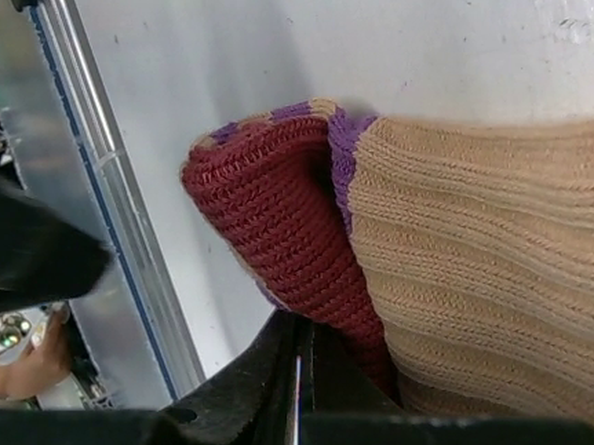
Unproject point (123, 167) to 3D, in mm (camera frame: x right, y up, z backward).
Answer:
(-96, 30, -306)

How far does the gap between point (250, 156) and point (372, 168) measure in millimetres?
28

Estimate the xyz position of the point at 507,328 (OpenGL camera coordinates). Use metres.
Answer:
(0.036, -0.018, -0.090)

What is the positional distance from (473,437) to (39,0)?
0.381 m

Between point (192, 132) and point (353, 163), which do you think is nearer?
point (353, 163)

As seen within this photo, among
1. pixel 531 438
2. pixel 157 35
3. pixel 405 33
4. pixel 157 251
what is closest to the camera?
pixel 531 438

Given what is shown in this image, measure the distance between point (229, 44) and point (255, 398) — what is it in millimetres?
118

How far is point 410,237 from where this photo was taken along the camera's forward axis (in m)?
0.104

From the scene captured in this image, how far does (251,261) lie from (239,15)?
7.4 centimetres

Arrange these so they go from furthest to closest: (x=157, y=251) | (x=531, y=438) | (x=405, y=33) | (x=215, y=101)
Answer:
(x=157, y=251) > (x=215, y=101) > (x=405, y=33) > (x=531, y=438)

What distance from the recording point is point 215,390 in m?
0.086

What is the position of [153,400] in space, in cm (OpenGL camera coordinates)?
(-12.2, -15.2, -46.1)

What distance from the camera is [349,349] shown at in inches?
4.78

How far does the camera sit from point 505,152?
0.274 ft

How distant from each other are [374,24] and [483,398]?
78mm

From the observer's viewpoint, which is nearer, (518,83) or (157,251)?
(518,83)

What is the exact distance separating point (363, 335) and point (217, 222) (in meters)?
0.043

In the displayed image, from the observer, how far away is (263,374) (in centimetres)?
9.3

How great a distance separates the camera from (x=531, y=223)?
0.080 m

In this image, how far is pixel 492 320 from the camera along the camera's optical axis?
9.3 centimetres

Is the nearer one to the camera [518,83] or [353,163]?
[518,83]

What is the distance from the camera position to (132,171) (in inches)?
11.88

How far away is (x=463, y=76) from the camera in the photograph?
0.321ft
